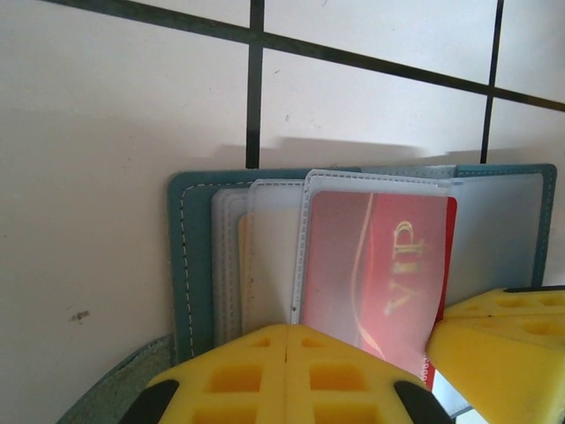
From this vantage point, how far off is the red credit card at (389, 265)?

I'd say 4.1 inches.

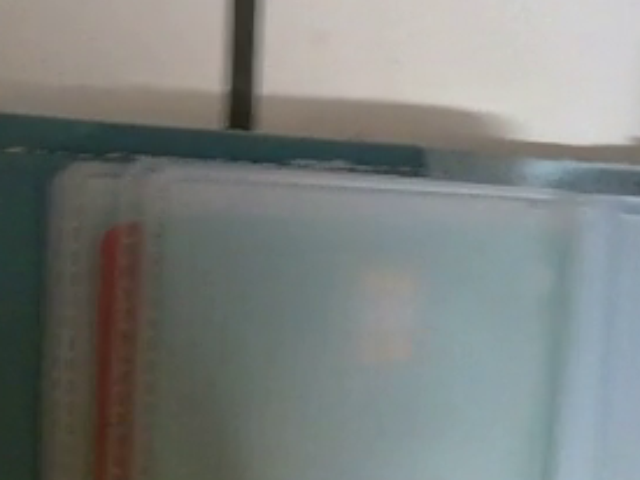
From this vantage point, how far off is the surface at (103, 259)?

I'd say 3.5 inches.

